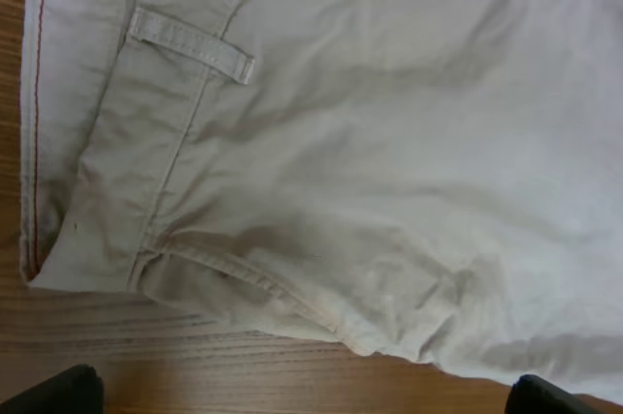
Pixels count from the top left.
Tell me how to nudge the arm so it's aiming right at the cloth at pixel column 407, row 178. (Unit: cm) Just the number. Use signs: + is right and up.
[5.3, 0.0]

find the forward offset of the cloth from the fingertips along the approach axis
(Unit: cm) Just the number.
14.8

